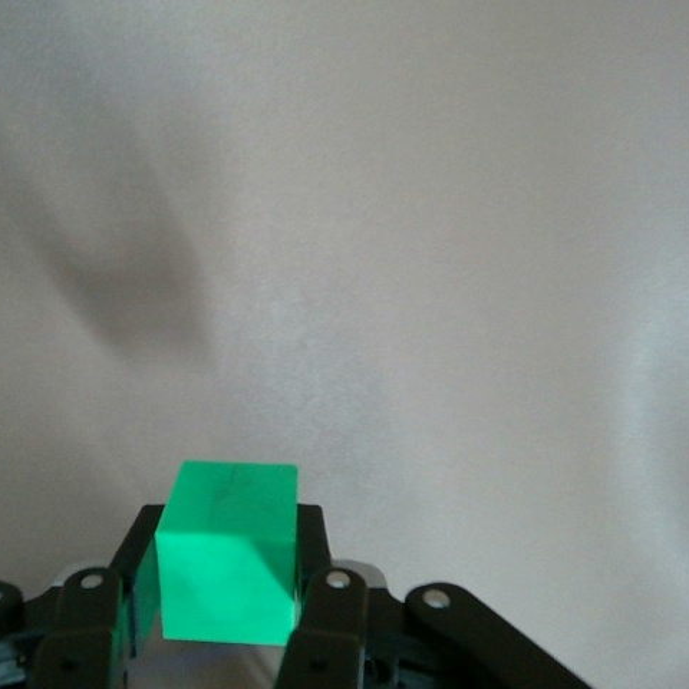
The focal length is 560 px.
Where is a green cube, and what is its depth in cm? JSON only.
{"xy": [228, 551], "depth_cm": 12.8}
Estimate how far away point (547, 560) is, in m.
0.312
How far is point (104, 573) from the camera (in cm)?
11.9
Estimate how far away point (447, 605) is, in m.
0.106
